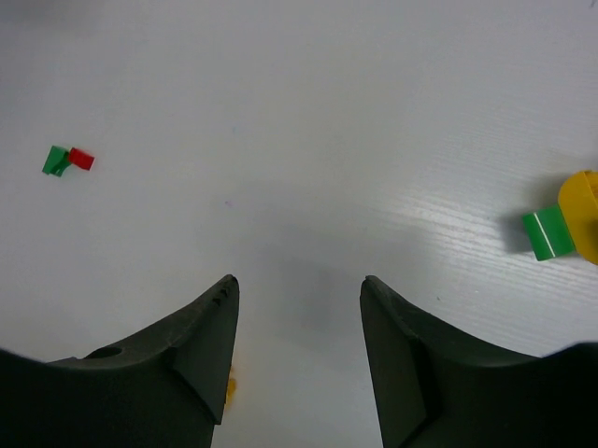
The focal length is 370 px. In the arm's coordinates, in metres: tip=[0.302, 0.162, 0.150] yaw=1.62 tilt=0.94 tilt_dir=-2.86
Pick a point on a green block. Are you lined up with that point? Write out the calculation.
Green block: at (547, 229)
Spot straight below the gripper: (359, 265)
Error right in the picture ≈ 0.127 m
Error up in the picture ≈ 0.026 m
Picture right, in the arm's axes = (cos(yaw), sin(yaw)) = (cos(1.62), sin(1.62)) = (-0.049, 0.999)
Picture up, in the arm's axes = (-sin(yaw), cos(yaw)) = (-0.999, -0.049)
Move = error right × picture right + error up × picture up = 0.127 × (-0.049, 0.999) + 0.026 × (-0.999, -0.049) = (-0.032, 0.126) m
Goal = tip + move = (0.302, 0.162) + (-0.032, 0.126) = (0.270, 0.288) m
Length of the move = √((-0.032)² + 0.126²) = 0.130 m
Lined up (within 0.02 m)? 0.130 ≥ 0.02, so no
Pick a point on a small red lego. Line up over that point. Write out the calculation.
Small red lego: at (79, 158)
Spot straight below the gripper: (359, 265)
Error right in the picture ≈ -0.288 m
Error up in the picture ≈ 0.112 m
Picture right, in the arm's axes = (cos(yaw), sin(yaw)) = (cos(1.62), sin(1.62)) = (-0.049, 0.999)
Picture up, in the arm's axes = (-sin(yaw), cos(yaw)) = (-0.999, -0.049)
Move = error right × picture right + error up × picture up = -0.288 × (-0.049, 0.999) + 0.112 × (-0.999, -0.049) = (-0.098, -0.293) m
Goal = tip + move = (0.302, 0.162) + (-0.098, -0.293) = (0.204, -0.131) m
Length of the move = √((-0.098)² + (-0.293)²) = 0.309 m
Lined up to begin with (within 0.02 m)? 0.309 ≥ 0.02, so no
